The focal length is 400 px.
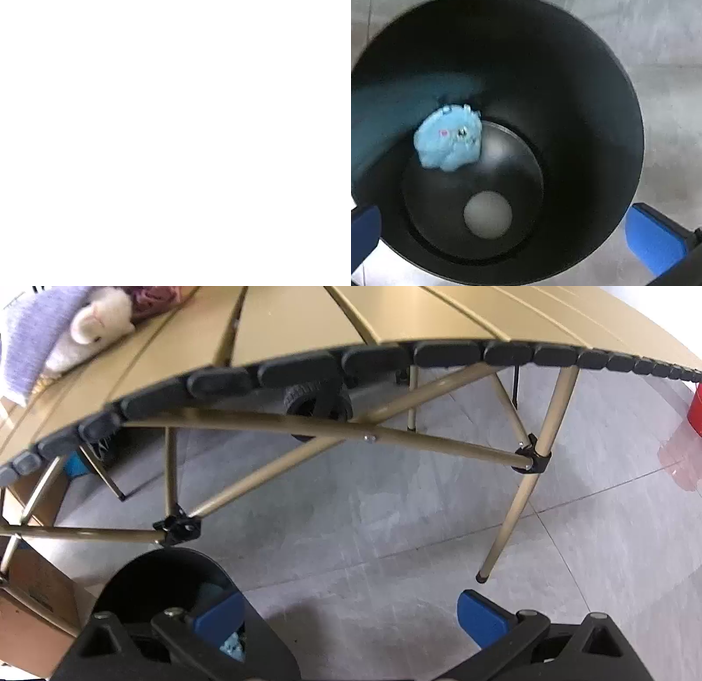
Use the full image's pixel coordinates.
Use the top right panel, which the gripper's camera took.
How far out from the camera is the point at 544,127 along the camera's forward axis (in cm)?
48.2

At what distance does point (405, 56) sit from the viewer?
321mm

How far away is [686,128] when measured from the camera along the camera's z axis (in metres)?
0.61

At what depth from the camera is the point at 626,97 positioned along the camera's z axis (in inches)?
11.80

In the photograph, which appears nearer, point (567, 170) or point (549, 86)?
point (549, 86)

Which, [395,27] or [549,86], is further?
[549,86]

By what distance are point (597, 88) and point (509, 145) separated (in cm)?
23.6

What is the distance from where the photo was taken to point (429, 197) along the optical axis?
50.9cm

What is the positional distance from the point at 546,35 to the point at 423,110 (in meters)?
0.19

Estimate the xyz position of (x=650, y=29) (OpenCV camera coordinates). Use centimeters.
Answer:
(21.9, -19.4, 65.5)

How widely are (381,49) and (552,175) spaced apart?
0.30 meters

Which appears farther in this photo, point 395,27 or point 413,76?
point 413,76

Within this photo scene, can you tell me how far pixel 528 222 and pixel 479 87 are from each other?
19.0cm

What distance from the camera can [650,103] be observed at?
61.3cm

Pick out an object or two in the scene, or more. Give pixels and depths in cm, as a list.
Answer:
- black bin (561,51): 34.2 cm
- grey tile floor (694,30): 67.3 cm

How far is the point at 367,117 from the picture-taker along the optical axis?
30.9cm

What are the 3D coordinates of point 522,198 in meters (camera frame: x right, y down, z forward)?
(-0.005, 0.075, 0.534)

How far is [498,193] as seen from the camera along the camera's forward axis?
20.89 inches
